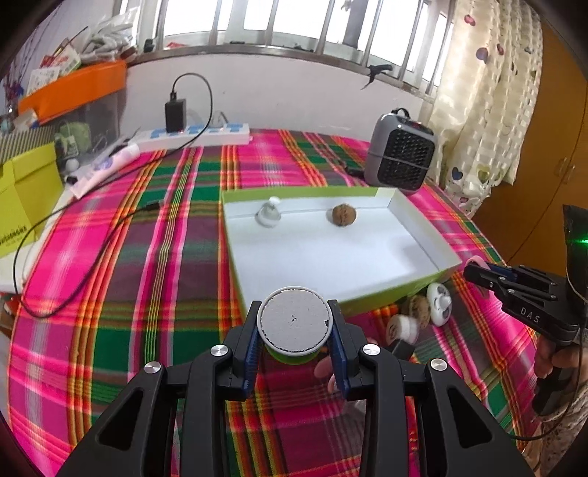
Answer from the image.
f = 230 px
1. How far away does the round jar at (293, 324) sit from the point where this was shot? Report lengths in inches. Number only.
3.8
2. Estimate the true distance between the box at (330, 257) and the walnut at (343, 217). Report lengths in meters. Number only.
0.053
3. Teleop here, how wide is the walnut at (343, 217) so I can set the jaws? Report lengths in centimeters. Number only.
3.0
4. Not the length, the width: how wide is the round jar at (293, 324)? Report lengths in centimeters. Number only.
3.4
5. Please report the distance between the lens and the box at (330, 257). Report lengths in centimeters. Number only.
22.8
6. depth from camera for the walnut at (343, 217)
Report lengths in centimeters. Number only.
25.1
